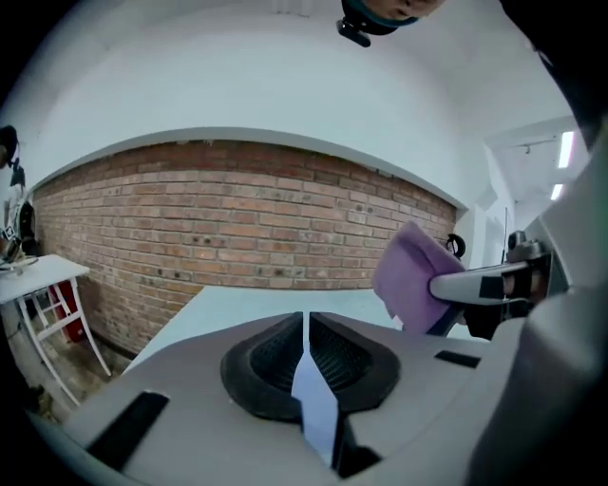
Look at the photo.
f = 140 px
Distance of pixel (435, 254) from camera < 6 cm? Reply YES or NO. NO.
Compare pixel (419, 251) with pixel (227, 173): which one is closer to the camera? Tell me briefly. Pixel (419, 251) is in front.
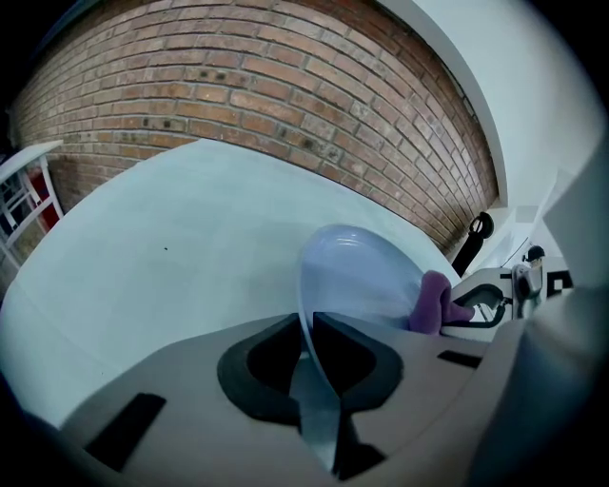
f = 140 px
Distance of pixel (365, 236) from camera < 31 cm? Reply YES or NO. YES.
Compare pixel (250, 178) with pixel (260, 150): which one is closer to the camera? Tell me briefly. Pixel (250, 178) is in front.
